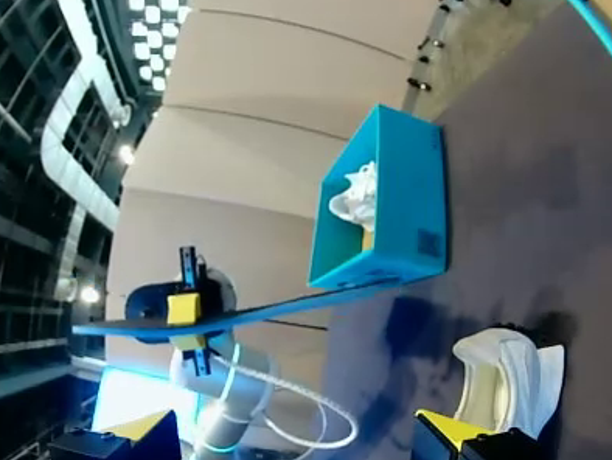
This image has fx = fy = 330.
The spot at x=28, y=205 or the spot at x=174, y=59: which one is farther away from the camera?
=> the spot at x=28, y=205
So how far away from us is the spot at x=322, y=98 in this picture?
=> 2.34 meters
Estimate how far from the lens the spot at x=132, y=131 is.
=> 5.54 meters
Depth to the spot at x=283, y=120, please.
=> 2.35 meters
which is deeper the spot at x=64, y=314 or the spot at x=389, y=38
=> the spot at x=64, y=314
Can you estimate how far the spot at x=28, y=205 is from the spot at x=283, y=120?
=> 4.33 meters
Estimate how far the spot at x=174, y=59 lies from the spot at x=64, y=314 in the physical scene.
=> 5.25 meters
